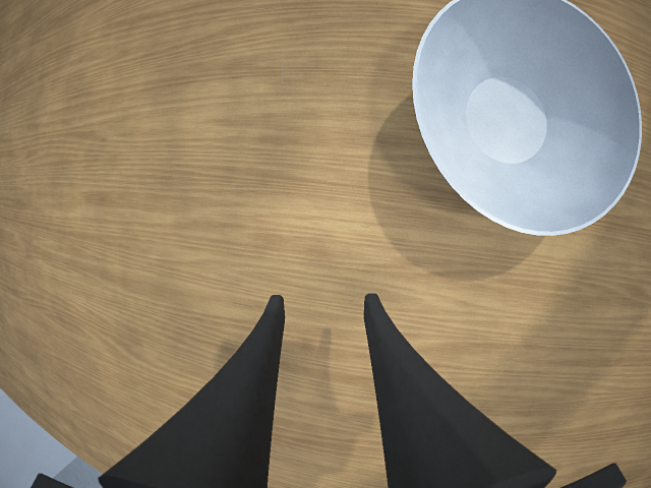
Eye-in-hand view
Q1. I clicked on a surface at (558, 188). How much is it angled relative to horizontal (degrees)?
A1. 55°.

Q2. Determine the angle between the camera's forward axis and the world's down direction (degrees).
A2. 17°.

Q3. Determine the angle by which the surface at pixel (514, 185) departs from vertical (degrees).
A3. 39°.

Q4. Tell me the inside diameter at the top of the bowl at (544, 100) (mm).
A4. 102 mm.

